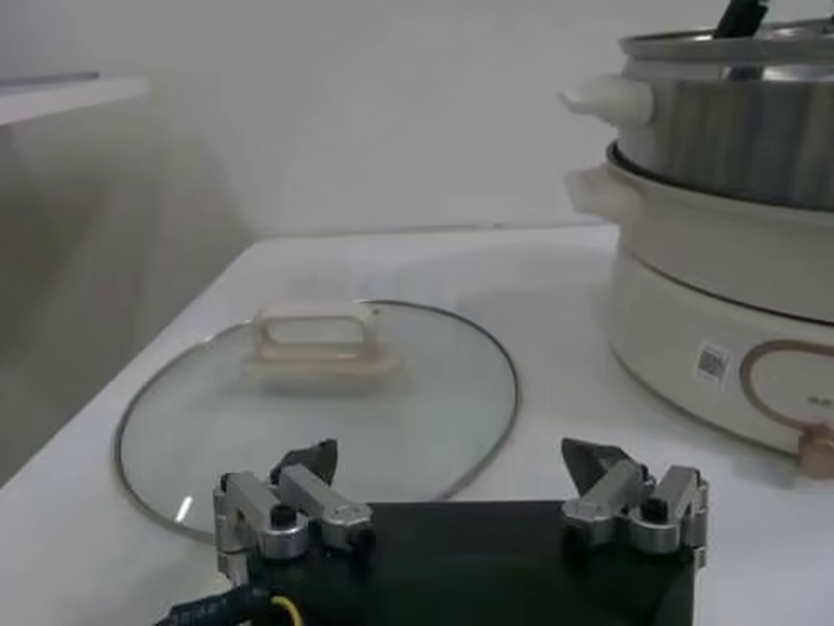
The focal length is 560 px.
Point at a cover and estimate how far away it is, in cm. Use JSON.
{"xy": [319, 410], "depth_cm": 39.7}
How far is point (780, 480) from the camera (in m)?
0.310
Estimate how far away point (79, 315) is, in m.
0.824
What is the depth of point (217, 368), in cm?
45.4
